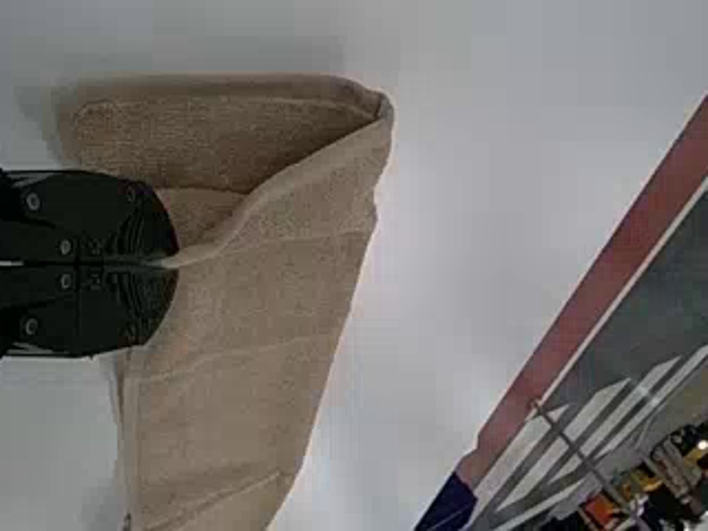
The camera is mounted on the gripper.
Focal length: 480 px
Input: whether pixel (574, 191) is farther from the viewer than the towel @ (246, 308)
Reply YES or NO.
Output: YES
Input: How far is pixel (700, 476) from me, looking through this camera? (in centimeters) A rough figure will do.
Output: About 746 cm
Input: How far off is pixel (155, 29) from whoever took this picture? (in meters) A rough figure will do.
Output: About 0.20 m
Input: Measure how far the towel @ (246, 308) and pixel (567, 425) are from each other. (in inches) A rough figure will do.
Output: About 196 in
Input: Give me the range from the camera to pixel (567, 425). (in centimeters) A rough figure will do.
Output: About 459 cm
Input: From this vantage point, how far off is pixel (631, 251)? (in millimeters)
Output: About 2771 mm
